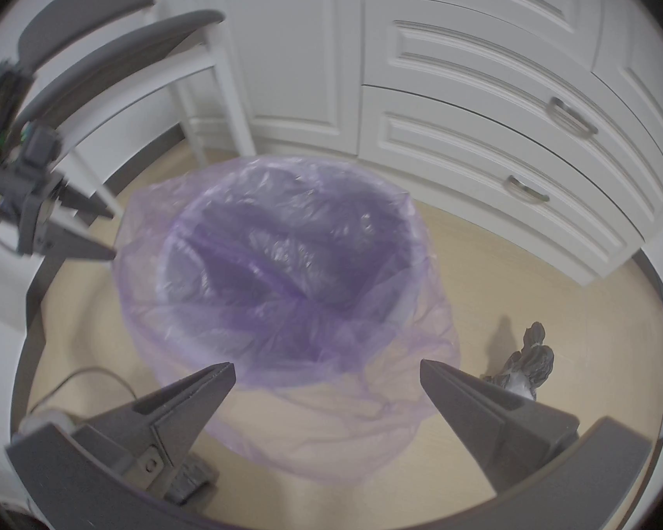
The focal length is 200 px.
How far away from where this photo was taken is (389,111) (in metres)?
0.35

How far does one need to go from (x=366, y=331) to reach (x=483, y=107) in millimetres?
432

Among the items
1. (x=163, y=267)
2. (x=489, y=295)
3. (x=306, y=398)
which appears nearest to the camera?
(x=163, y=267)

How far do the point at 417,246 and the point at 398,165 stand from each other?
38.8cm

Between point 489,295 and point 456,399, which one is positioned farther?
point 489,295

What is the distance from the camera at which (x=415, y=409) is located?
0.28 m

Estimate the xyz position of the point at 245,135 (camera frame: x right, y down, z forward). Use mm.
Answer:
(-162, -247, 324)

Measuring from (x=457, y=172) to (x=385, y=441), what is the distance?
54.1cm

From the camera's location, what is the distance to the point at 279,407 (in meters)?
0.28

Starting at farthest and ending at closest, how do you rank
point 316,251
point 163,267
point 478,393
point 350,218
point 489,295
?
point 489,295
point 316,251
point 350,218
point 163,267
point 478,393

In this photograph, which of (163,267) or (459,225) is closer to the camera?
(163,267)

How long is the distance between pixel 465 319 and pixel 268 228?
39.8 cm

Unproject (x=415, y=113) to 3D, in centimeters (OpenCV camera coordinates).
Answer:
(17.0, -30.3, 32.8)

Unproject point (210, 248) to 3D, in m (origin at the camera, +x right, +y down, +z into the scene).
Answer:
(-0.129, -0.018, 0.194)

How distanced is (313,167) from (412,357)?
33.8cm

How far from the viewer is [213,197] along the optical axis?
19.3cm

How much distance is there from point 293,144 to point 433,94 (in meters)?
0.40

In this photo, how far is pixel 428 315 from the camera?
363 mm

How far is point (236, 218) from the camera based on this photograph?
0.22 meters

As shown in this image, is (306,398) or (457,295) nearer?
(306,398)

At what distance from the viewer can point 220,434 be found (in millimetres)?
254

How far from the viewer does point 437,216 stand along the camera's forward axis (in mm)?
489

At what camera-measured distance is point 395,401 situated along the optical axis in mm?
290
